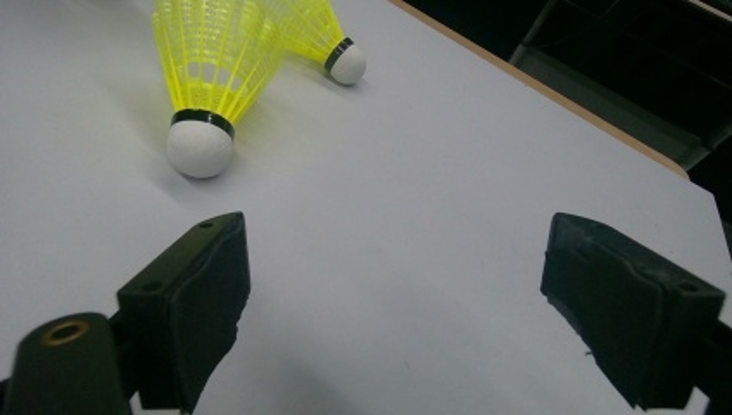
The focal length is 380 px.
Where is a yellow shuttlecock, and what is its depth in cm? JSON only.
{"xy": [318, 42], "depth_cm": 25.1}
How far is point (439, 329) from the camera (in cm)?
15.7
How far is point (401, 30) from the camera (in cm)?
38.0
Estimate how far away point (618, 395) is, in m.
0.163
